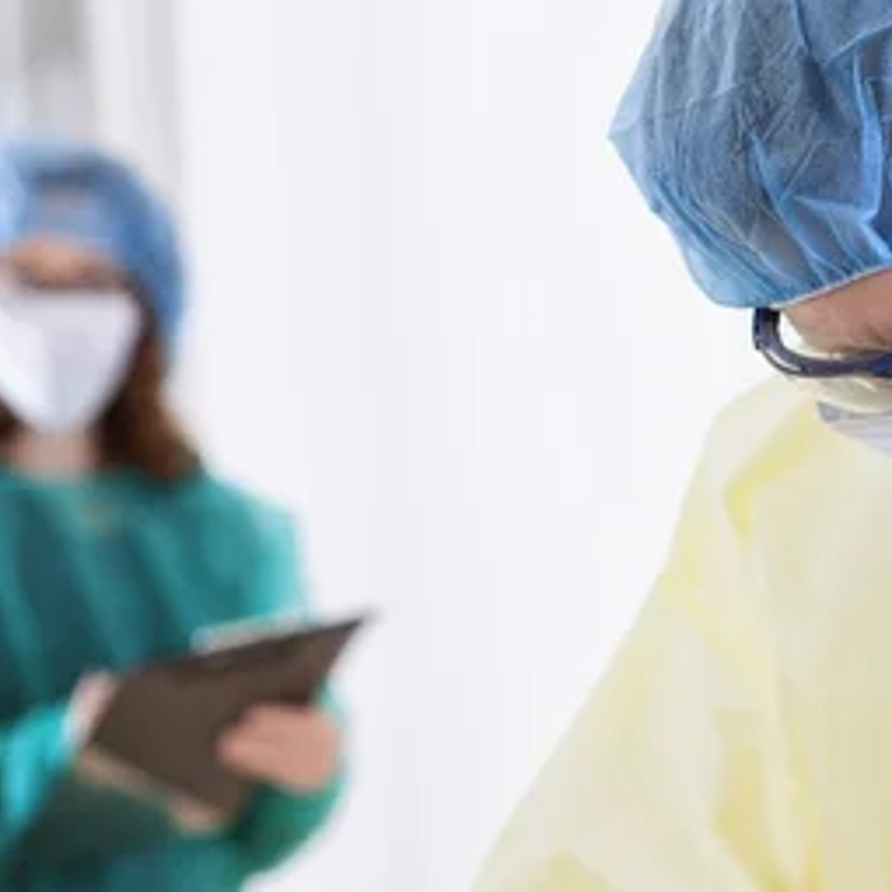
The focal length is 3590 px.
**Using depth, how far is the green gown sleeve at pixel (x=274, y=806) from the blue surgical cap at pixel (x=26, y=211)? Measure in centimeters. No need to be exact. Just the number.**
45

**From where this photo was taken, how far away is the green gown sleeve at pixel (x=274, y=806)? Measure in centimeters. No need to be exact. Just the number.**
249

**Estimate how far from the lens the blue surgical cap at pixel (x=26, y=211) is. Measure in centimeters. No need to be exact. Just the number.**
249

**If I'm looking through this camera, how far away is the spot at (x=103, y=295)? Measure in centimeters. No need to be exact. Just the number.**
250

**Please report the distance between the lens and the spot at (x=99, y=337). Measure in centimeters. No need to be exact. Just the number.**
248

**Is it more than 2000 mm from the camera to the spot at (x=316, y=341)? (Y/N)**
Y.

